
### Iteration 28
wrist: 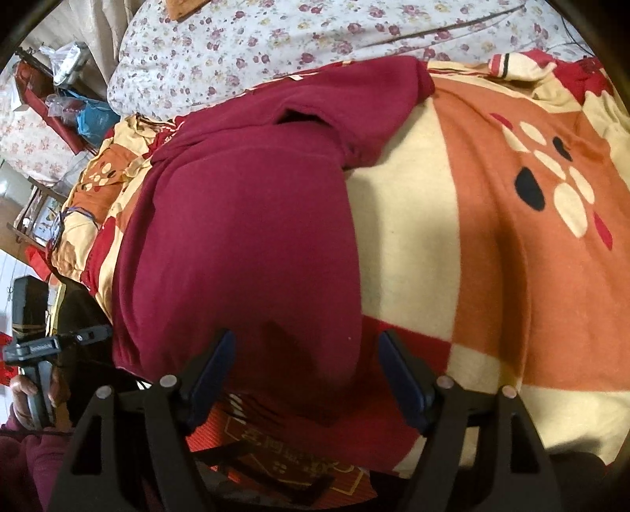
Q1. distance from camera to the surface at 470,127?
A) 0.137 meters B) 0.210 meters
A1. A

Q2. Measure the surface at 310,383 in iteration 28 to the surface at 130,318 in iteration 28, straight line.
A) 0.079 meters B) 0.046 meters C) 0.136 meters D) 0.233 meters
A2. D


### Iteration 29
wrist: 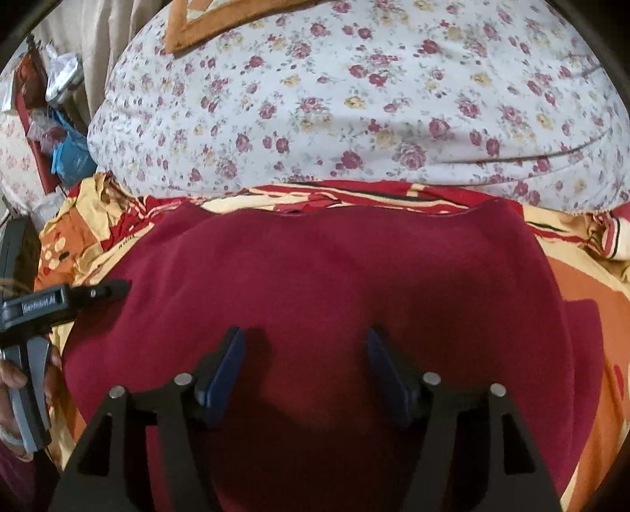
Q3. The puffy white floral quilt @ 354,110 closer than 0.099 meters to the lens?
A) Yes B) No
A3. B

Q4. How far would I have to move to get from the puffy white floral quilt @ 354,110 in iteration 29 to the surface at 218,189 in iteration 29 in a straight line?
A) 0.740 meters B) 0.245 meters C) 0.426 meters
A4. B

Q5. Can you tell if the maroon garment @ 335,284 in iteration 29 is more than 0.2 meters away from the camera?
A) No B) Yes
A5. A

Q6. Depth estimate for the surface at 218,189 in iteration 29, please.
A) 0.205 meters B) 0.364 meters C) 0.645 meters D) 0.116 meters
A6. B

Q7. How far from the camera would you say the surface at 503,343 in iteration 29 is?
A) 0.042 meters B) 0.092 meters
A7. B

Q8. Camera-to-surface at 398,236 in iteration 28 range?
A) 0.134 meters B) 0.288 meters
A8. A

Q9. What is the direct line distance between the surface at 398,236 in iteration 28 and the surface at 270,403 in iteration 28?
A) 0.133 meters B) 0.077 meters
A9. A

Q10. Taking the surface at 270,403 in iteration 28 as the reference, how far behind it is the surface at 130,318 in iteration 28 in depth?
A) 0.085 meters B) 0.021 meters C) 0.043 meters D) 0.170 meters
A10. A

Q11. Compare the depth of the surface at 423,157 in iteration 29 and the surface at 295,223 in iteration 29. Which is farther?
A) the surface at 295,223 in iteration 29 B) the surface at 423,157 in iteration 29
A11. B

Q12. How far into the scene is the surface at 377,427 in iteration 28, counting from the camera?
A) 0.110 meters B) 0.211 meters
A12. A

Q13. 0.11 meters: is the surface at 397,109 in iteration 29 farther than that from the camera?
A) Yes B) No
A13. A

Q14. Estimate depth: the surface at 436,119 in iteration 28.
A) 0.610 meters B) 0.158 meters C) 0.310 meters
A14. B

